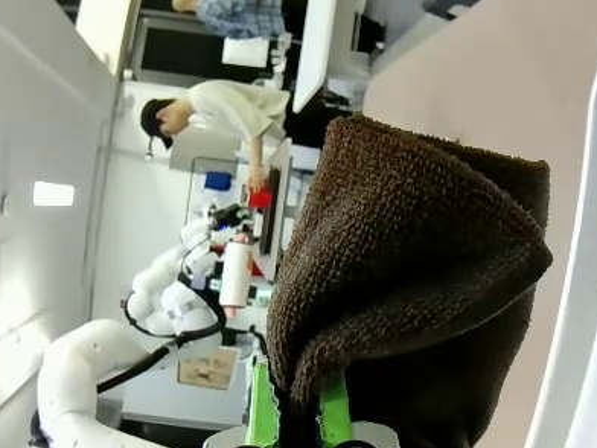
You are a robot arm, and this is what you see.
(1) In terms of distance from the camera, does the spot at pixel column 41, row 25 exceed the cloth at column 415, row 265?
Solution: yep
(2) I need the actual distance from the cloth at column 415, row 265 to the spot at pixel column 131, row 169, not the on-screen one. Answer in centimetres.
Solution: roughly 521.1 centimetres
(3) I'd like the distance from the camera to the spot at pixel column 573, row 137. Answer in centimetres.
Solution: roughly 38.9 centimetres
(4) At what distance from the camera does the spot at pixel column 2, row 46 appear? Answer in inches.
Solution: roughly 110.6 inches
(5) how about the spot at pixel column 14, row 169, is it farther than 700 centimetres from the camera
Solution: nope
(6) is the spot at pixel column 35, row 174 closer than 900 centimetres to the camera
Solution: yep
